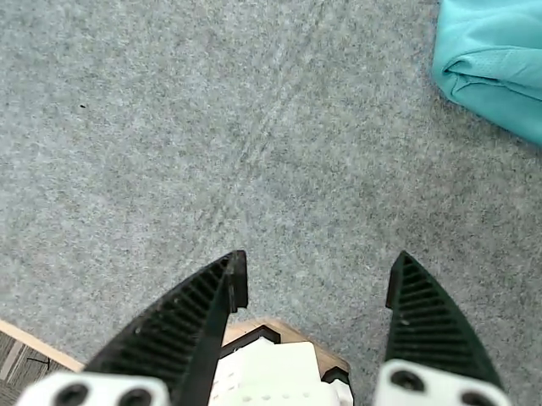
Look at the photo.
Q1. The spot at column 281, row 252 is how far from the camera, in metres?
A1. Roughly 0.242 metres

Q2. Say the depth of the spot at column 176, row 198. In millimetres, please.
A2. Roughly 244 millimetres

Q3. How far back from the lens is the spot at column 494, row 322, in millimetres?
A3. Roughly 233 millimetres

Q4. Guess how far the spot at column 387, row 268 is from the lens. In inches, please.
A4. Roughly 9.3 inches

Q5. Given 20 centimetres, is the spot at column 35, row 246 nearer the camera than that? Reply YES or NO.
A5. NO

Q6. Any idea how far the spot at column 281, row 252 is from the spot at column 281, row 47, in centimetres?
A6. Roughly 12.3 centimetres

